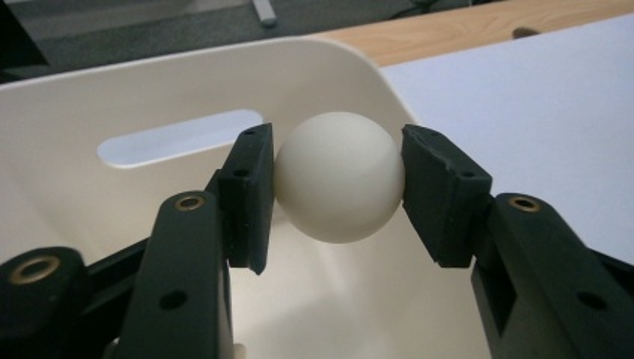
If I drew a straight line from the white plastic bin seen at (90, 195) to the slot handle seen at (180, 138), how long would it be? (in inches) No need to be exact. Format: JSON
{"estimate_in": 4}

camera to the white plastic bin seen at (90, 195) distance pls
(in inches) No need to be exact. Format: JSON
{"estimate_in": 7}

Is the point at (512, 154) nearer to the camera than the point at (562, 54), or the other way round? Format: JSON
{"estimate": "point at (512, 154)"}

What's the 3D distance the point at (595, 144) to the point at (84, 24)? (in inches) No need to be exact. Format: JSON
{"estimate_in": 69}

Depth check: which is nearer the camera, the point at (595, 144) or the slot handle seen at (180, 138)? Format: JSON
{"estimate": "slot handle seen at (180, 138)"}

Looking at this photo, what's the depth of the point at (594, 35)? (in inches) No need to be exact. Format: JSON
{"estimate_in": 17}

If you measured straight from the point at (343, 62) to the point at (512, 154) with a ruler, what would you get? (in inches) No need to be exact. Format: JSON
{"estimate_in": 9}

